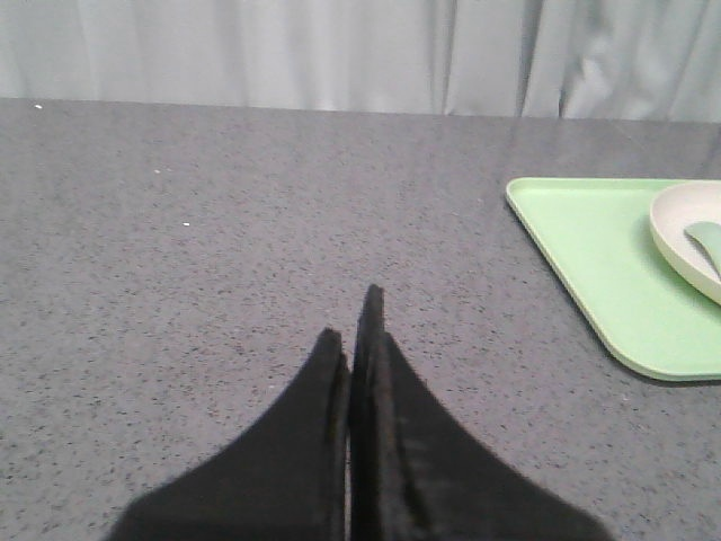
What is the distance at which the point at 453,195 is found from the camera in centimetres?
56.3

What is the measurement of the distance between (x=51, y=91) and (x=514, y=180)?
22.04 inches

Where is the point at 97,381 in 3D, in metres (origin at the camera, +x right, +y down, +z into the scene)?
(-0.159, 0.082, 0.335)

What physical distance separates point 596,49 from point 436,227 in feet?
1.333

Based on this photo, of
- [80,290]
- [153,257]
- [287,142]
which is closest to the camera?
[80,290]

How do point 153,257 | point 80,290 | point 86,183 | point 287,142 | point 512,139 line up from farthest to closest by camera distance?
point 512,139, point 287,142, point 86,183, point 153,257, point 80,290

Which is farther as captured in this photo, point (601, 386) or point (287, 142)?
point (287, 142)

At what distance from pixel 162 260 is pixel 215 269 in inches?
1.70

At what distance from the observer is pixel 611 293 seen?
1.443 ft

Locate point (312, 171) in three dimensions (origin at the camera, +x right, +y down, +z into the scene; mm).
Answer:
(-52, -78, 585)

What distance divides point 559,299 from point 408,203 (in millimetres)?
175

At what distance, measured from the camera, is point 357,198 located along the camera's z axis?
1.786ft

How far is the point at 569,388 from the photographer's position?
0.356m

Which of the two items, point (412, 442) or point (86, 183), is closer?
point (412, 442)

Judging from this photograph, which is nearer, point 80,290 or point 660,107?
point 80,290

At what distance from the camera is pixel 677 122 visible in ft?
2.613

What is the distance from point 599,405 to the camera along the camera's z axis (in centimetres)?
34.7

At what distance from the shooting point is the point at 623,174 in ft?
2.094

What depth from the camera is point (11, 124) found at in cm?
61.8

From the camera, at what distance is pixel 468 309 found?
414 mm

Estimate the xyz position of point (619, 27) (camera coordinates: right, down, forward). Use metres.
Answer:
(0.331, -0.279, 0.716)

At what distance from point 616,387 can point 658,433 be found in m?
0.036

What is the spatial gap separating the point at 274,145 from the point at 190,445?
394 mm
